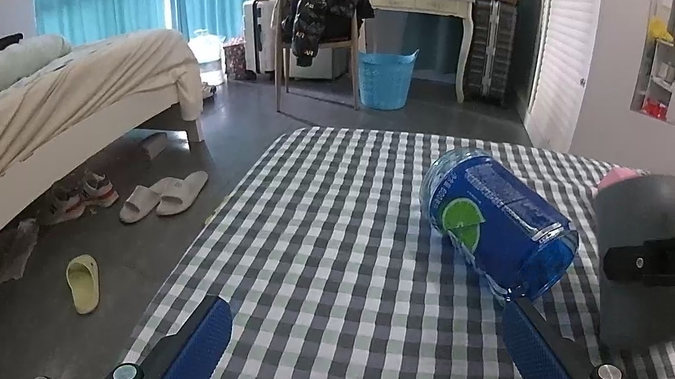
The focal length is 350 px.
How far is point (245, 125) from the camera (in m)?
1.771
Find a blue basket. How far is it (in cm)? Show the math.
Position in the image: (386, 74)
Edges: (358, 82), (410, 80)
Apparent span = √((410 − 358)² + (82 − 80)²) = 52 px
Actual span ≈ 29.9 cm
Distance from the camera = focal length × actual span ÷ apparent span = 350 × 29.9 ÷ 52 = 201.2 cm
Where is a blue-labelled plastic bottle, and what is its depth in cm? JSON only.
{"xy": [509, 233], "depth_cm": 18.9}
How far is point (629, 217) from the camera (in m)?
0.156
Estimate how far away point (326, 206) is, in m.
0.297
